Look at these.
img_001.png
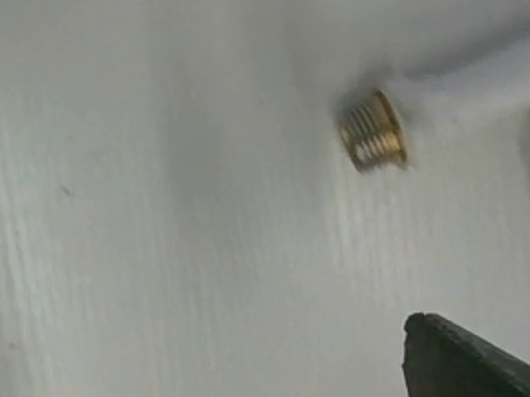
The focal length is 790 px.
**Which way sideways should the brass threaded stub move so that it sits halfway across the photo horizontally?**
left

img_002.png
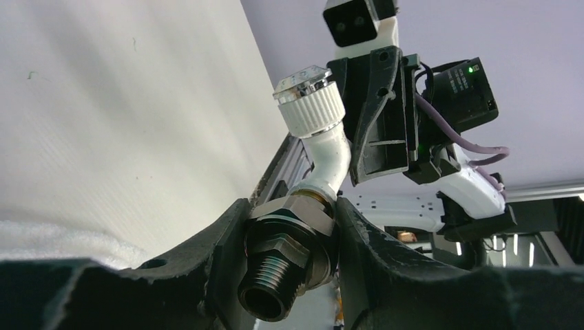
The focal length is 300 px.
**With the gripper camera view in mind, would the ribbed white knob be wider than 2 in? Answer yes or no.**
No.

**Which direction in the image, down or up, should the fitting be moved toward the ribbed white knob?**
up

